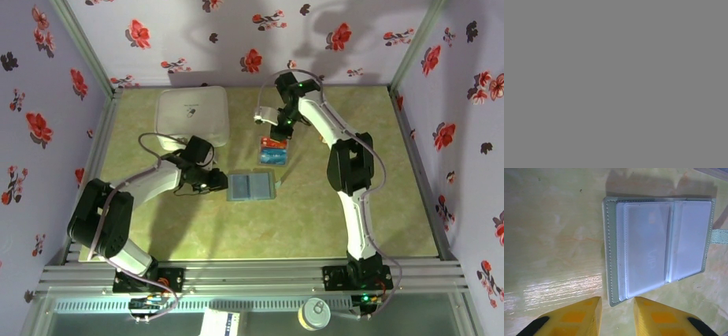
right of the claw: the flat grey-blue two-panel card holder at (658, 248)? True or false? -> True.
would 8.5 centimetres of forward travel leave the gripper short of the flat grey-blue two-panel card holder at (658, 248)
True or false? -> False.
